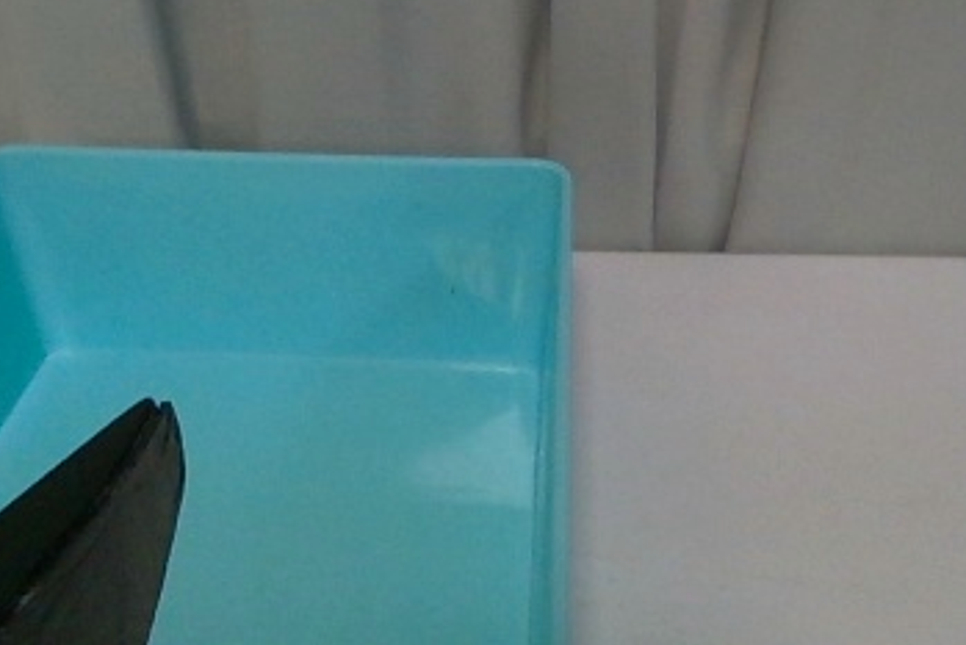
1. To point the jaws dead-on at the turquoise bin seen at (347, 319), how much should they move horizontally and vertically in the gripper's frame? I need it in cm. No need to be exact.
8 to the left, 22 down
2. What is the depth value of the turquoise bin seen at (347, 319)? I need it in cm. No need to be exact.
48
